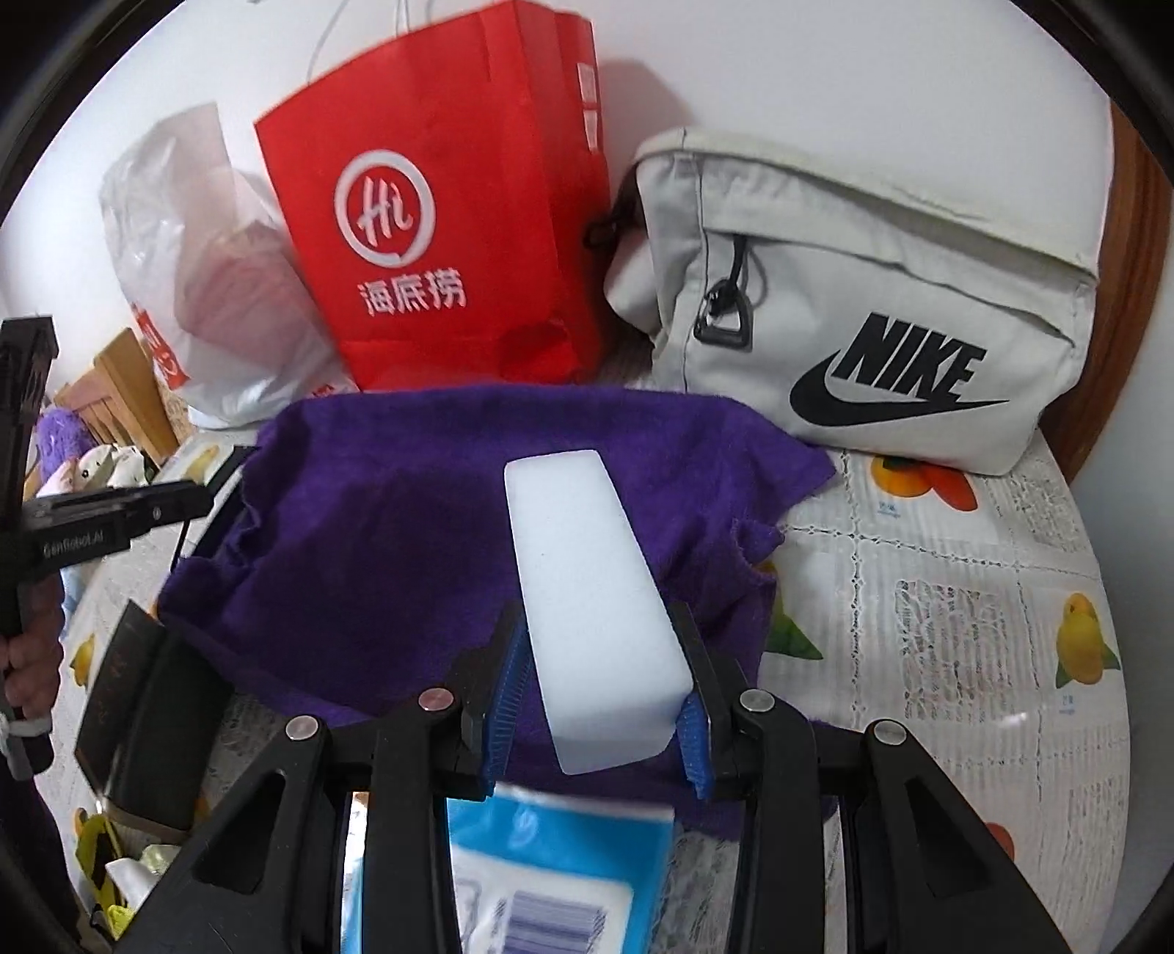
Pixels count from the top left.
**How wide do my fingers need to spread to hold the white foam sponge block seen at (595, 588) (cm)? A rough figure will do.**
3cm

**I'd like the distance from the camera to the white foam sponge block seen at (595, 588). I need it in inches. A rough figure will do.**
4in

